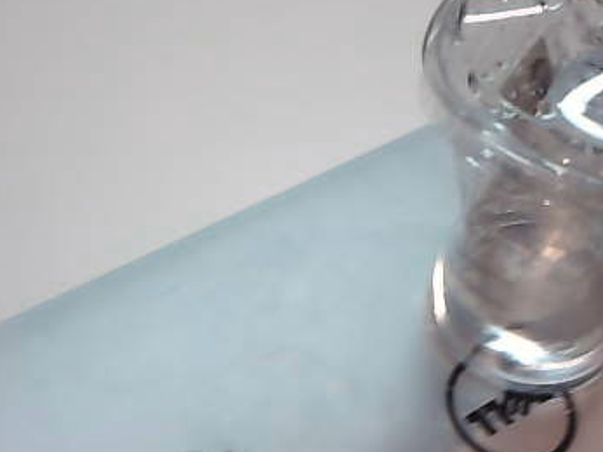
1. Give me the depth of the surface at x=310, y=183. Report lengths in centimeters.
~31.4 cm
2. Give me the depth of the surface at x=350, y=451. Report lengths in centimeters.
~25.1 cm
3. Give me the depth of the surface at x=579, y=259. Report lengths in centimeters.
~20.1 cm
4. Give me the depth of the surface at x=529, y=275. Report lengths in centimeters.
~21.1 cm
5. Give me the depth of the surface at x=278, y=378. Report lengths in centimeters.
~26.5 cm
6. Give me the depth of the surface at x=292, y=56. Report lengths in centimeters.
~38.8 cm
